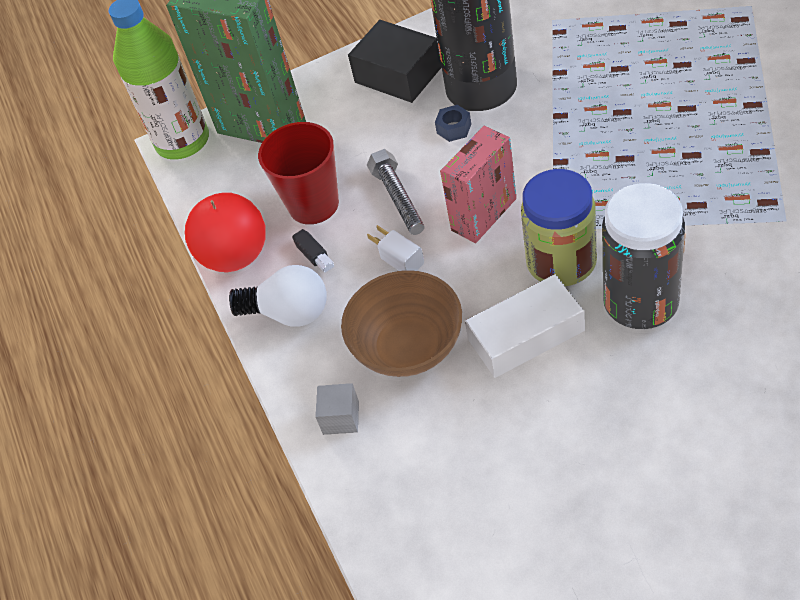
1. Measure the straight-line distance from point (730, 64) to the bulb at (283, 297). Report lengths in centimetres. A rough figure will do.
52 centimeters
2. Measure the straight-line distance from point (263, 136) to the box at (395, 60). Report lengths in centimetres. A rough figure will do.
16 centimeters
3. Measure the straight-line distance from point (290, 75) to the block at (337, 409). Report lengths in centimetres. A rough figure will do.
38 centimeters
